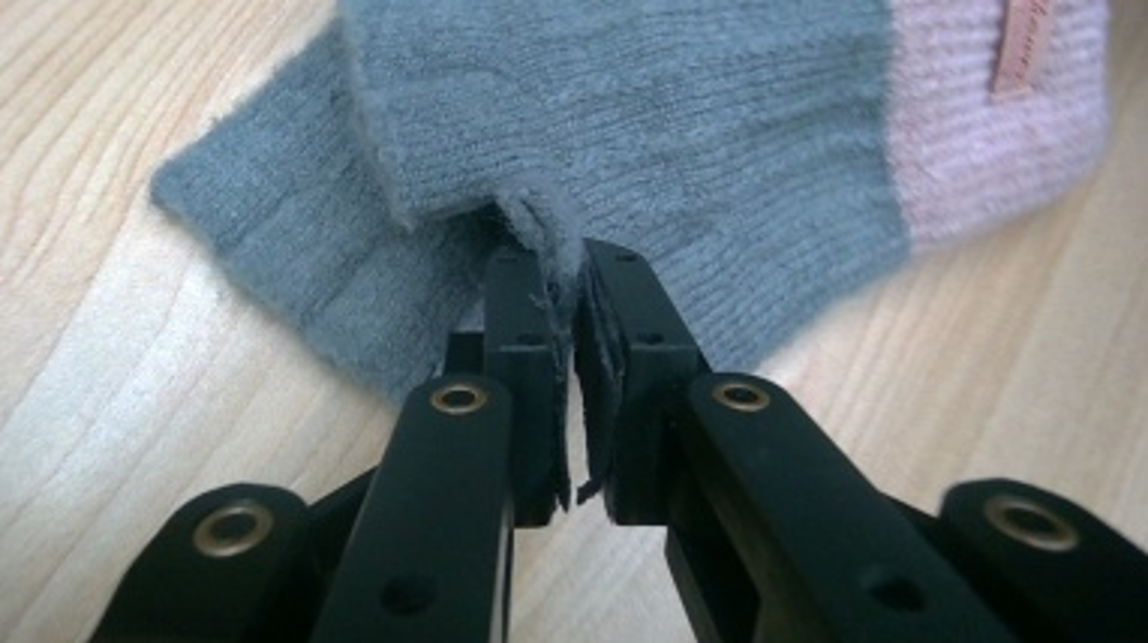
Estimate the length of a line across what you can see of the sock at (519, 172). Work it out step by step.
Physical span ≈ 20.9 cm
Endpoints: (160, 172), (1083, 172)
Span in pixels = 1083 - 160 = 923 px
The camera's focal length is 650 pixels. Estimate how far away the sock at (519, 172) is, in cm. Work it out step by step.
Distance from the camera = focal length × physical span / span in pixels = 650 × 20.9 / 923 = 14.7 cm
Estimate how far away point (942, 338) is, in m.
0.144
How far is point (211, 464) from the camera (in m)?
0.119
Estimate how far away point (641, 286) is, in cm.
9.6
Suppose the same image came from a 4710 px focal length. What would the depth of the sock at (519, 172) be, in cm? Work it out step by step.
Distance from the camera = focal length × physical span / span in pixels = 4710 × 20.9 / 923 = 106.7 cm
